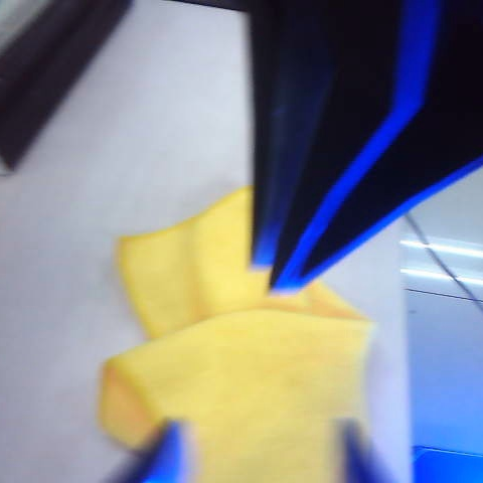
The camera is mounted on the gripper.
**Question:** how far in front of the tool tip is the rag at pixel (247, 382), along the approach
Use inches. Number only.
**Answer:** 4.9

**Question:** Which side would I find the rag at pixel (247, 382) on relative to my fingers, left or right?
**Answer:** left

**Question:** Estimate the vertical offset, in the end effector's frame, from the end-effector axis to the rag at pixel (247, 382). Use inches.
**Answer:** down 4.6

